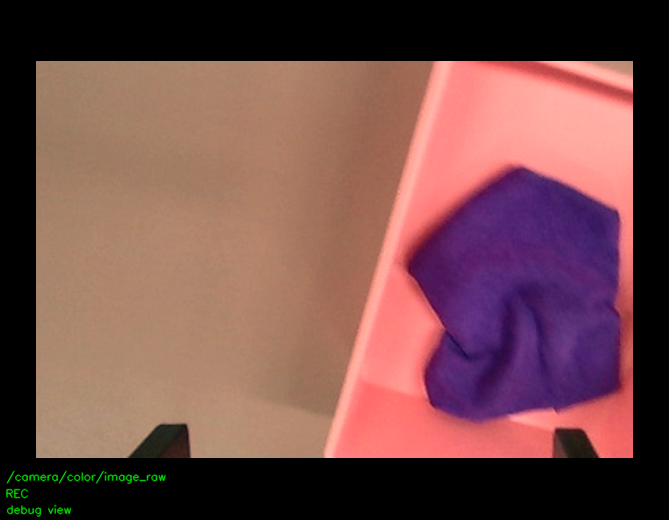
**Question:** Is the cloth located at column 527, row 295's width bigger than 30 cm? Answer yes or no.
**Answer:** No.

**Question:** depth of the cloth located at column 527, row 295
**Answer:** 48 cm.

